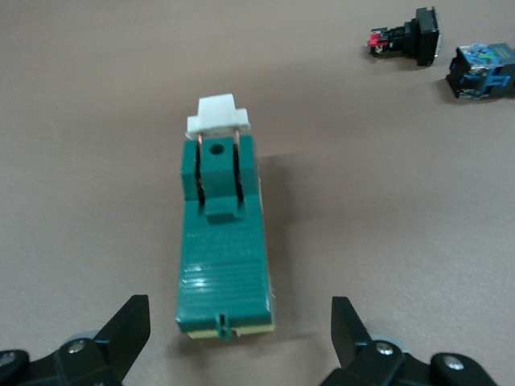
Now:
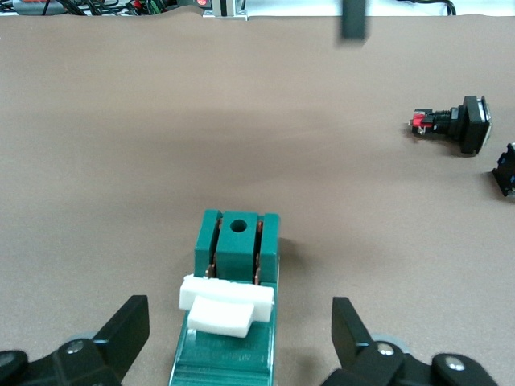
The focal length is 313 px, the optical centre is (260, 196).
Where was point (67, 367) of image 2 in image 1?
on the gripper
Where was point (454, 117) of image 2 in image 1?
[407, 31]
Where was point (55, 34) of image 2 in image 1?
out of view
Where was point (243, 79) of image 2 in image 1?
[201, 25]
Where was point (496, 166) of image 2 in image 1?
[448, 72]
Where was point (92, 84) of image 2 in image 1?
[46, 52]
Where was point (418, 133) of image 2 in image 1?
[376, 52]
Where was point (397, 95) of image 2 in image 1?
[354, 20]
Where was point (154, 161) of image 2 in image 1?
[127, 116]
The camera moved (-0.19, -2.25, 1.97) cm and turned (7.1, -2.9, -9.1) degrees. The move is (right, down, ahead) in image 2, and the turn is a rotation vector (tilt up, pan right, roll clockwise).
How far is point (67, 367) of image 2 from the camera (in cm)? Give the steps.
Match in image 1: it moves with the camera, so can't triangulate
Depth ≈ 9.6 cm
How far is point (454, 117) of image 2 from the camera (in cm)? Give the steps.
Match in image 1: (407, 31)
Lens distortion: small
With the camera's turn undone = (407, 31) rotated by (-7.1, 2.9, 9.1) degrees = (440, 99)
Parallax in y = 99 − 117 = -18 px
Pixels from centre = 99 − 196 = -97 px
Depth = (focal length × move down − pixels from centre × move ahead) / parallax = (313 × (-2.25) − (-97) × 1.97) / (-18) = (-704.25 − (-191.09)) / (-18) = -513.16 / (-18) = 28.5 cm
